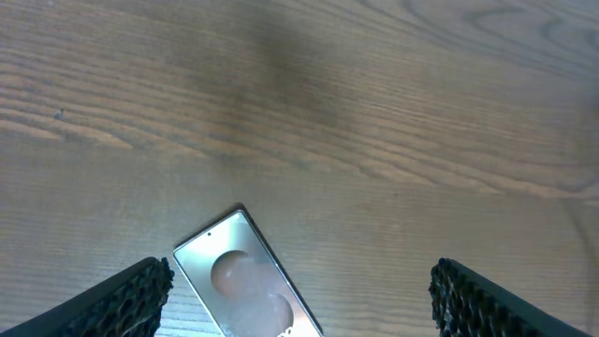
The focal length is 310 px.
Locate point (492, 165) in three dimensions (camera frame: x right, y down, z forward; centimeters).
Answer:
(25.2, -0.5, 39.9)

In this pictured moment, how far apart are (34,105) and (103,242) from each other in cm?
14.4

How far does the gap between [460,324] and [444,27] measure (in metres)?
0.434

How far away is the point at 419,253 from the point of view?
0.354 meters

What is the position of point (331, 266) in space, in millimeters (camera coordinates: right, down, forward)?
(32, 105, 327)

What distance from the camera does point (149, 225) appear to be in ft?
0.948

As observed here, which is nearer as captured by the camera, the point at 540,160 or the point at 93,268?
the point at 93,268

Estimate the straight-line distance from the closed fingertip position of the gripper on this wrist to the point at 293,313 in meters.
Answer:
0.235

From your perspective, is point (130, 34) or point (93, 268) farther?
point (130, 34)

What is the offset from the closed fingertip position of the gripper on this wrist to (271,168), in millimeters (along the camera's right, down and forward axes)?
(-31, -35, 231)

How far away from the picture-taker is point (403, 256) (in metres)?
0.349

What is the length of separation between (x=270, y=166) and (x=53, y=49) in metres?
0.238

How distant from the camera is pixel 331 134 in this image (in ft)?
1.145

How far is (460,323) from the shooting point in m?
0.082

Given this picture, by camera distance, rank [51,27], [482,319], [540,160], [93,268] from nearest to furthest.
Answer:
1. [482,319]
2. [93,268]
3. [51,27]
4. [540,160]

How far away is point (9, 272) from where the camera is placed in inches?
10.14

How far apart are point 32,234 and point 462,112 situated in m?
0.488

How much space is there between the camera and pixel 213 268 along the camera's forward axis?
29.0 cm

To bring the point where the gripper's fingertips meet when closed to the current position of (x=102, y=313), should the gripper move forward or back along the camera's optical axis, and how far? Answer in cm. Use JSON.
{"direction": "back", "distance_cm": 2.8}

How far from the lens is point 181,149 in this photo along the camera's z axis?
0.306 metres

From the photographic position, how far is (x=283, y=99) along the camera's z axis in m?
0.341

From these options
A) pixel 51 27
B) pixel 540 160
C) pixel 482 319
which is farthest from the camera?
pixel 540 160

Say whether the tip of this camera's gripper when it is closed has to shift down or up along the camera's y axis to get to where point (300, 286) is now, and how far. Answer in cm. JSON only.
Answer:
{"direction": "down", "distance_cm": 8.9}

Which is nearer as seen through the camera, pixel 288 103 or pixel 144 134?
pixel 144 134

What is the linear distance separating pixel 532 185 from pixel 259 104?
0.380 m

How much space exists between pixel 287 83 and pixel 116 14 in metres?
0.189

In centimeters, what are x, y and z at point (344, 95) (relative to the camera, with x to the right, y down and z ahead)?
(5.1, -8.7, 36.1)
